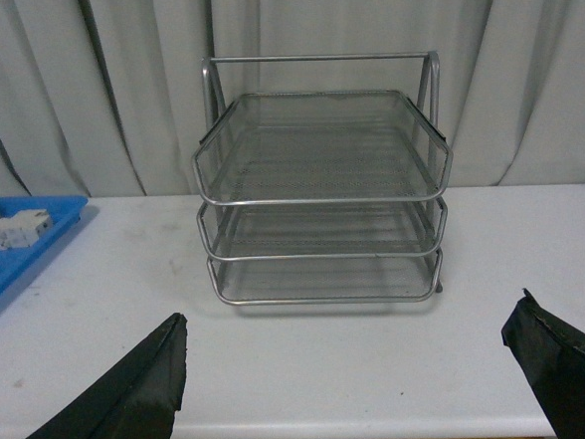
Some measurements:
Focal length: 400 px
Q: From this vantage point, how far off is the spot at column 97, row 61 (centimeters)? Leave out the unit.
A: 61.7
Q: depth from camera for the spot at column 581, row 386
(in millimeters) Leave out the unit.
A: 76
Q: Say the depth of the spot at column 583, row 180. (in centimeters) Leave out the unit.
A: 69.1
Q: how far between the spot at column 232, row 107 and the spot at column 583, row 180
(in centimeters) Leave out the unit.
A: 62.4
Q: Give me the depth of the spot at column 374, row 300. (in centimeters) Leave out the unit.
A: 45.7
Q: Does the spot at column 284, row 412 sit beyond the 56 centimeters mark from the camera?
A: no
